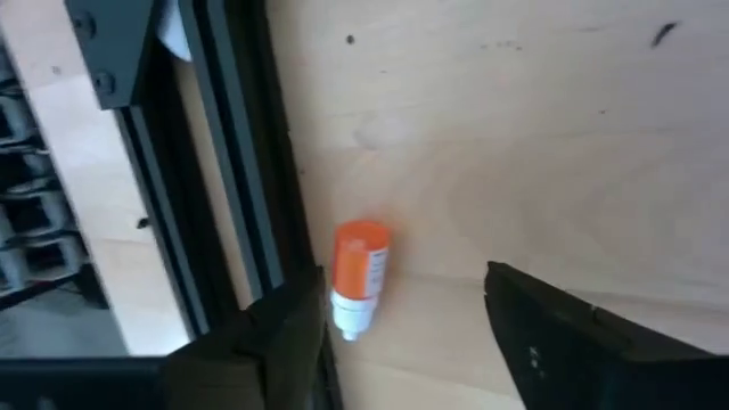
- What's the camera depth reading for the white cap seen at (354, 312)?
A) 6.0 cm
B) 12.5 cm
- B) 12.5 cm
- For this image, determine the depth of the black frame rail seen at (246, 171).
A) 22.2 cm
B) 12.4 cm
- B) 12.4 cm
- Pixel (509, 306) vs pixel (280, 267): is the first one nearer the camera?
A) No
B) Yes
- B) Yes
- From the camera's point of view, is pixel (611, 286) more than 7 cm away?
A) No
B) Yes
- B) Yes
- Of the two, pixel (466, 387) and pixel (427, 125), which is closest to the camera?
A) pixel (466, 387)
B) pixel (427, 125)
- B) pixel (427, 125)
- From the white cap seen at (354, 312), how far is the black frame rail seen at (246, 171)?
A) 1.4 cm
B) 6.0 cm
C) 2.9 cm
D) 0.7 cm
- B) 6.0 cm
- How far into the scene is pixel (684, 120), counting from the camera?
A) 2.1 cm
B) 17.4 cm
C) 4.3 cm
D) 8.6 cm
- D) 8.6 cm
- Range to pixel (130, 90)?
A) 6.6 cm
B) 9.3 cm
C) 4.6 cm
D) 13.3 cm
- D) 13.3 cm
